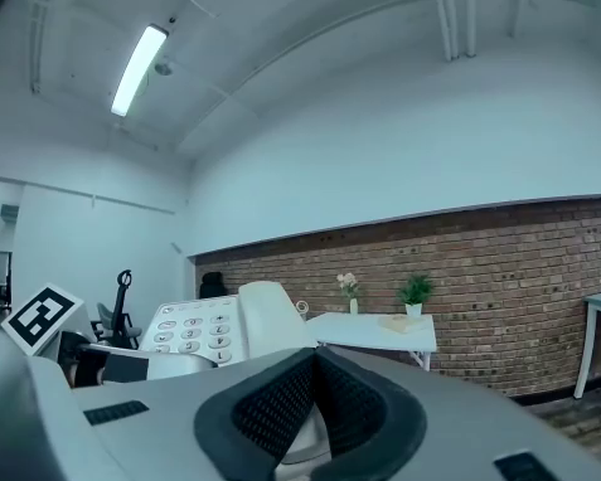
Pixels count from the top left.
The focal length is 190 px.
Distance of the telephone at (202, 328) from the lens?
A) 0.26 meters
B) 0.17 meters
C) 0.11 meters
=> B)
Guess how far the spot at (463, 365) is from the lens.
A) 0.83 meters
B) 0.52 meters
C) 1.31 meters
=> A)
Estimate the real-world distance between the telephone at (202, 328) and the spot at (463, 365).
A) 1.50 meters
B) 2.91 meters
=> A)
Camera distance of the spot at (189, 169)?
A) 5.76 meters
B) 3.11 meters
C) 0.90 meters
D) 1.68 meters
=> B)
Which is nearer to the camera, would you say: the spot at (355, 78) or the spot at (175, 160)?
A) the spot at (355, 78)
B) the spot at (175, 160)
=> A)
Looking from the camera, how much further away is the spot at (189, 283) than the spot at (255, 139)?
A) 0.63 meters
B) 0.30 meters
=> A)
